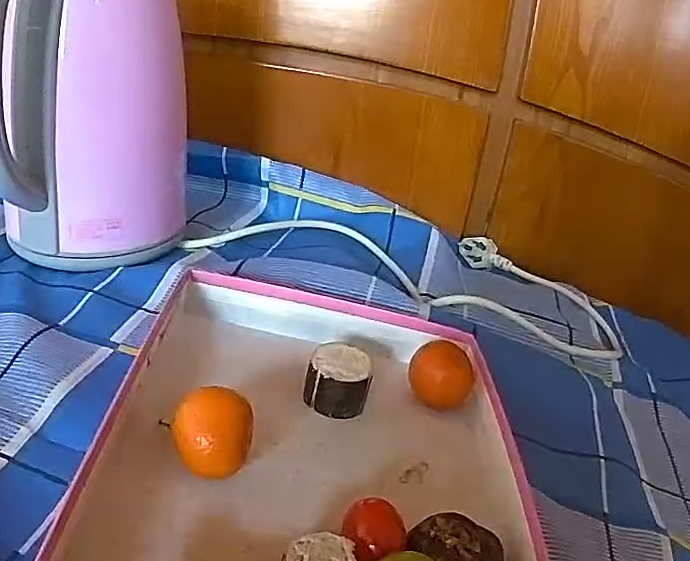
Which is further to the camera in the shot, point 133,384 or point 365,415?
point 365,415

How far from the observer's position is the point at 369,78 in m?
0.55

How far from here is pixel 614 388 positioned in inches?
16.94

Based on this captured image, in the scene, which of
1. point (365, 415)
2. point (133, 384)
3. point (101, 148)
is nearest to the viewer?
point (133, 384)

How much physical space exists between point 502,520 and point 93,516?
18.2 centimetres

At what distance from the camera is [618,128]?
532 mm

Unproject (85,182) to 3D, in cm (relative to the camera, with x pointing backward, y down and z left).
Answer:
(-37.3, -6.8, 16.4)

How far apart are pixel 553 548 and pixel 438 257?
294 millimetres

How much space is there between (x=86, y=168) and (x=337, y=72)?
27.0 cm

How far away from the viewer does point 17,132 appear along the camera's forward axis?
1.140 ft

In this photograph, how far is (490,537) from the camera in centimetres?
23.3

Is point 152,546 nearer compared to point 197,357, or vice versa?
point 152,546

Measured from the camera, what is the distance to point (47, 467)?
9.10 inches

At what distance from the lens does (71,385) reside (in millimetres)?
282

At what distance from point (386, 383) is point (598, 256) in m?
0.34

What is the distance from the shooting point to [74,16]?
329 millimetres

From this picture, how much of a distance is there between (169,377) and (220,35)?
1.235 ft

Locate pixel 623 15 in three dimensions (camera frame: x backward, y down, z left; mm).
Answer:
(-490, -248, -270)

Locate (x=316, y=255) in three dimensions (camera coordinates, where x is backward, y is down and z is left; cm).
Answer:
(-47.1, -1.9, 2.1)

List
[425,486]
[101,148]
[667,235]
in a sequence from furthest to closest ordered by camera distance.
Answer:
[667,235], [101,148], [425,486]

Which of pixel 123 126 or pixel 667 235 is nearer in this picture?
pixel 123 126

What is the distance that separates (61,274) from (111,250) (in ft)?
0.13

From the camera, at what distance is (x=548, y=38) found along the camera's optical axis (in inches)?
20.15
